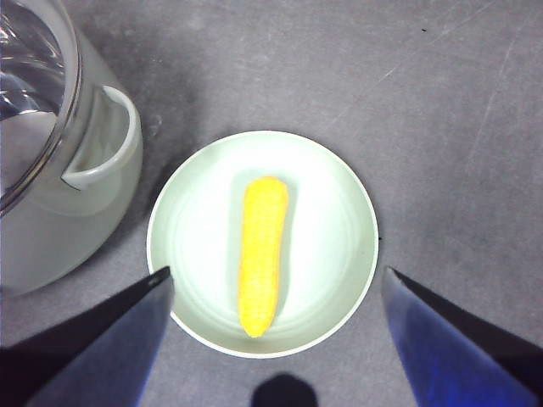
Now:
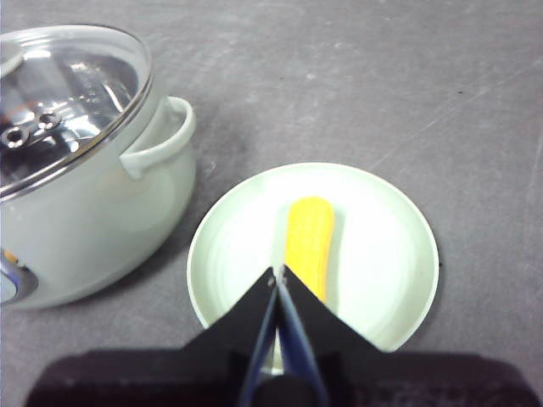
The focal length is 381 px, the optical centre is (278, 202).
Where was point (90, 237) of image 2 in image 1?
[45, 252]
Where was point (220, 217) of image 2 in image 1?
[174, 194]
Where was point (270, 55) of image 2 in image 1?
out of view
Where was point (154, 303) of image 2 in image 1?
[119, 281]
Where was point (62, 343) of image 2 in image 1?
[36, 322]
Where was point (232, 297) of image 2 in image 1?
[192, 275]
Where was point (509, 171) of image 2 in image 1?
[455, 137]
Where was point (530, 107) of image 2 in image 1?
[490, 55]
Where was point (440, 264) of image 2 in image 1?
[380, 239]
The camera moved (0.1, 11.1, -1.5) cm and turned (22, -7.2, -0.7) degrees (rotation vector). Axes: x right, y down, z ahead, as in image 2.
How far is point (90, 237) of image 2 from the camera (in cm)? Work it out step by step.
Same point in image 1: (45, 252)
Lens distortion: small
Corrected for the turn = (45, 252) rotated by (-22, 7.2, 0.7) degrees = (80, 405)
Shift in y = 405 - 237 = 168 px
Pixels from centre = 405 - 202 = 203 px
Depth = (focal length · move down - pixels from centre · move ahead) / shift = (381 · 11.1 - 203 · (-1.5)) / 168 = (4229.1 - (-304.5)) / 168 = 4533.6 / 168 = 27.0 cm
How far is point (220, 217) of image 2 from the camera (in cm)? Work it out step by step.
Same point in image 1: (174, 194)
Lens distortion: small
Corrected for the turn = (174, 194) rotated by (-22, 7.2, 0.7) degrees = (219, 344)
Shift in y = 344 - 217 = 127 px
Pixels from centre = 344 - 202 = 142 px
Depth = (focal length · move down - pixels from centre · move ahead) / shift = (381 · 11.1 - 142 · (-1.5)) / 127 = (4229.1 - (-213)) / 127 = 4442.1 / 127 = 35.0 cm
